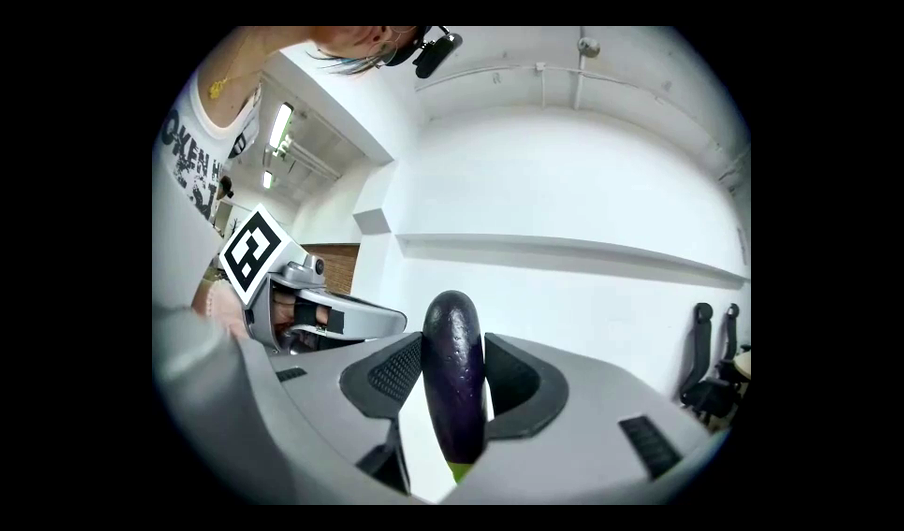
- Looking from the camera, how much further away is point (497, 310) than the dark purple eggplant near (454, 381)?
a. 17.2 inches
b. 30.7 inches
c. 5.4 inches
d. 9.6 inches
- b.
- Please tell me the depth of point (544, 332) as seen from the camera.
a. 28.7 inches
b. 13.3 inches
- a.
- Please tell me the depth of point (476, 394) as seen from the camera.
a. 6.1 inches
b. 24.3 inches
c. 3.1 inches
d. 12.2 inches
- c.
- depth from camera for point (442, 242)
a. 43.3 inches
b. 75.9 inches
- a.
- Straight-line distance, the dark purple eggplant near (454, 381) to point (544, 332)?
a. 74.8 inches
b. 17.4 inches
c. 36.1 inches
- c.
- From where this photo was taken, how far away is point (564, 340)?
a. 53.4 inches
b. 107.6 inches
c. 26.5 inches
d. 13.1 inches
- c.
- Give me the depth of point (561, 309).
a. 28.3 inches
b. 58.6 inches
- a.
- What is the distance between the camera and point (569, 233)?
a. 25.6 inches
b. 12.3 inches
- a.
